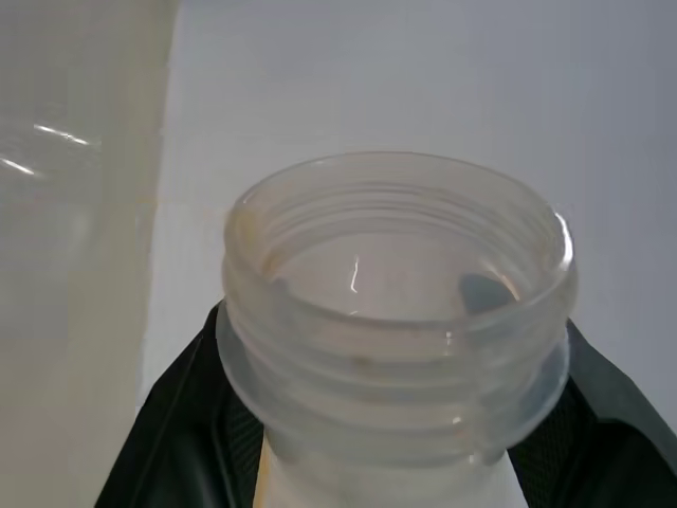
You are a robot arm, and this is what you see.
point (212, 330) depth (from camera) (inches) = 3
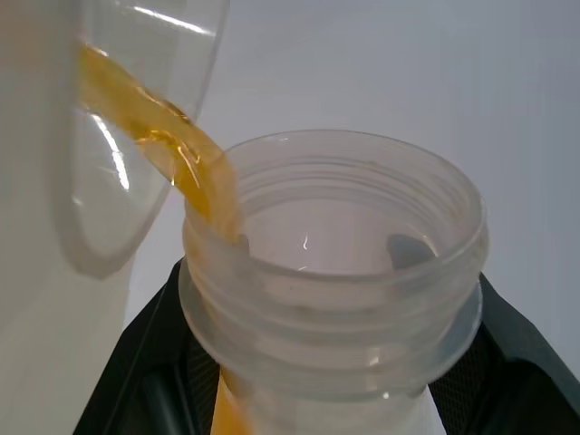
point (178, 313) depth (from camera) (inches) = 3
